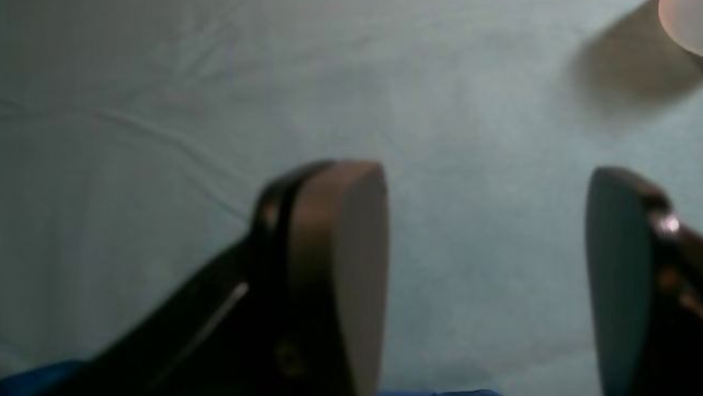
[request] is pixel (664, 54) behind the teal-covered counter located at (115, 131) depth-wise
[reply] no
